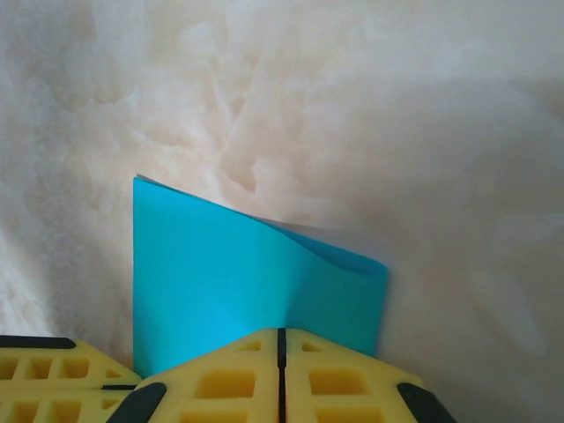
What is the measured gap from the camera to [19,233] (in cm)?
20.8

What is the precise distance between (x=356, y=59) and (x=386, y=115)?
0.045 ft

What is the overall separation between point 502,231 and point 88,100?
0.149 meters

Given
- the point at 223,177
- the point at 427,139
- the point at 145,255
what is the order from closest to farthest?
the point at 427,139, the point at 223,177, the point at 145,255

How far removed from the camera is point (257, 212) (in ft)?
0.311

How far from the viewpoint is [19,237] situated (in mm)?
209

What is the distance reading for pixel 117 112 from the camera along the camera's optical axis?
128 mm

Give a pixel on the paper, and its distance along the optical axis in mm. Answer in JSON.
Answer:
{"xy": [221, 273], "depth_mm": 106}

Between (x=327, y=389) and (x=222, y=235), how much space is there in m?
0.051

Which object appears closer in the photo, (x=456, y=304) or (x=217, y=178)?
(x=456, y=304)

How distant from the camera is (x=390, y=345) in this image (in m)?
0.078

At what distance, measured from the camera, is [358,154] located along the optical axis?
0.076 metres

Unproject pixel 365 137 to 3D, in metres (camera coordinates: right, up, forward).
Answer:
(0.018, 0.017, 0.074)

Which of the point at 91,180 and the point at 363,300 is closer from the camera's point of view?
the point at 363,300

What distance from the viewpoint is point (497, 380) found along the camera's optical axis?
0.216 ft

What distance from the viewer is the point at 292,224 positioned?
0.089 metres

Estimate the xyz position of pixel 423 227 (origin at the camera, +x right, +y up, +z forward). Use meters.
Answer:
(0.029, -0.003, 0.070)

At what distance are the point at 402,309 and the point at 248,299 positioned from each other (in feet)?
0.147
